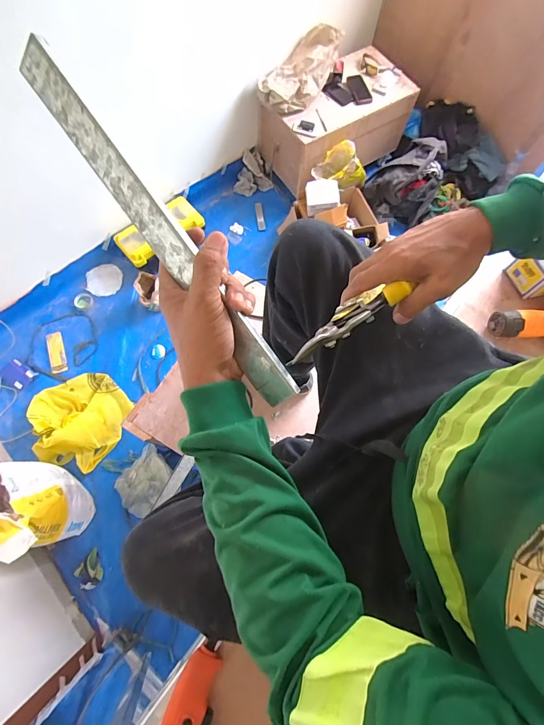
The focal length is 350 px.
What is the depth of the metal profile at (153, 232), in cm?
32.5
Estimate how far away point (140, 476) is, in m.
1.373
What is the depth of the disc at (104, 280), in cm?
172.9
